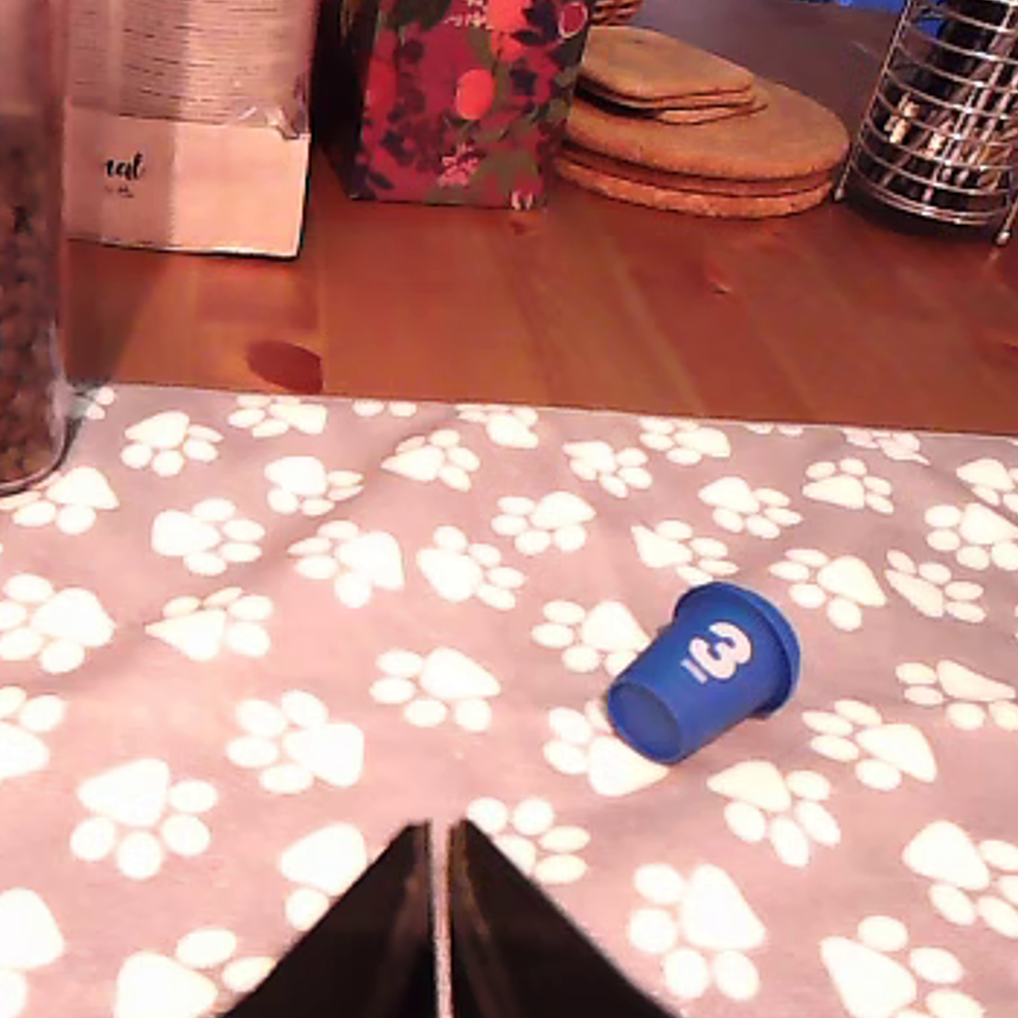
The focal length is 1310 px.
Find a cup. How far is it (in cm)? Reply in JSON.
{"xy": [719, 664], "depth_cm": 28.2}
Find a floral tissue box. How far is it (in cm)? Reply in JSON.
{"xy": [455, 1], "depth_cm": 46.4}
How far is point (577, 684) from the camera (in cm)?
31.0
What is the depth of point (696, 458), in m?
0.39
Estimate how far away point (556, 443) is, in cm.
38.6
